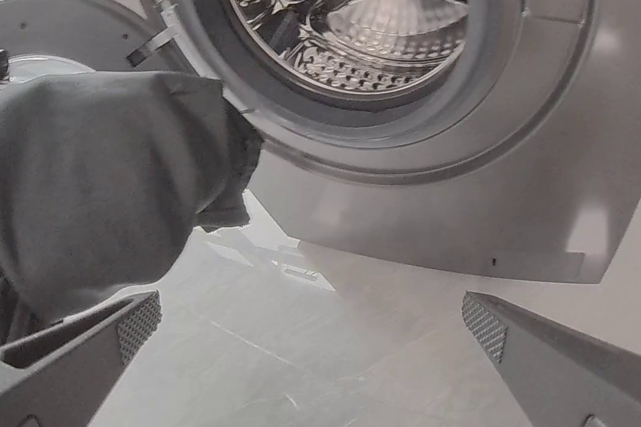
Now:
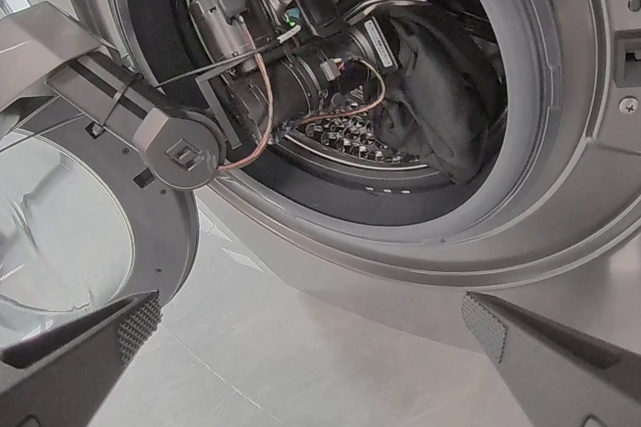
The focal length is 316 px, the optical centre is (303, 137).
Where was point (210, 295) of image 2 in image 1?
[210, 256]
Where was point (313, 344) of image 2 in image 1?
[314, 287]
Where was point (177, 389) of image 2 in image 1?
[181, 346]
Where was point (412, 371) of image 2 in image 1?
[410, 300]
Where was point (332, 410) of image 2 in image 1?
[337, 345]
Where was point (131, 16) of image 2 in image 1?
out of view
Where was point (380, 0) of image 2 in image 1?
out of view
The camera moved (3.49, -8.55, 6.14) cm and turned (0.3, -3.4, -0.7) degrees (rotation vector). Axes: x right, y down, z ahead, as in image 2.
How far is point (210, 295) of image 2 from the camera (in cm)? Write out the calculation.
Same point in image 1: (210, 256)
Lens distortion: too large to triangulate
Depth by eye: about 73.2 cm
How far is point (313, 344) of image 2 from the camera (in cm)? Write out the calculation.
Same point in image 1: (314, 287)
Lens distortion: too large to triangulate
Depth by eye: about 52.1 cm
